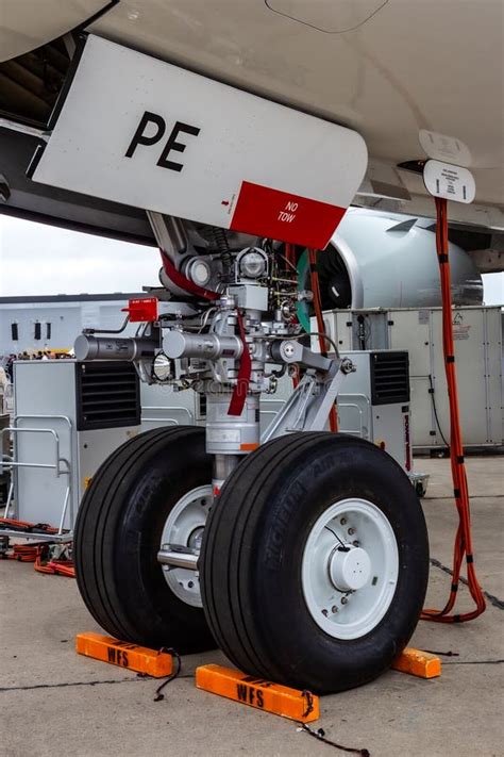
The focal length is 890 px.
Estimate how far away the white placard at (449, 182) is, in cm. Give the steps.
Edge pixels: (422, 176), (475, 188)
Physical size: about 23.9 cm
Size in the image = sqrt((475 - 422)^2 + (188 - 176)^2) = 54 px
Distance = focal length * physical size / size in the image = 890 * 23.9 / 54 = 393.9 cm
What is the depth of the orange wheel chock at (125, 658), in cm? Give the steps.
Edge pixels: (75, 641), (174, 670)
Physical size: about 39.1 cm
Size in the image = sqrt((174 - 75)^2 + (670 - 641)^2) = 103 px
Distance = focal length * physical size / size in the image = 890 * 39.1 / 103 = 337.9 cm
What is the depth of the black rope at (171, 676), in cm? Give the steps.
Edge pixels: (171, 648), (161, 701)
Physical size: about 19.9 cm
Size in the image = sqrt((171 - 161)^2 + (701 - 648)^2) = 54 px
Distance = focal length * physical size / size in the image = 890 * 19.9 / 54 = 328.0 cm
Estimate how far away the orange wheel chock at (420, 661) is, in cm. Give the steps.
Edge pixels: (397, 659), (441, 672)
Physical size: about 16.6 cm
Size in the image = sqrt((441 - 397)^2 + (672 - 659)^2) = 46 px
Distance = focal length * physical size / size in the image = 890 * 16.6 / 46 = 321.2 cm
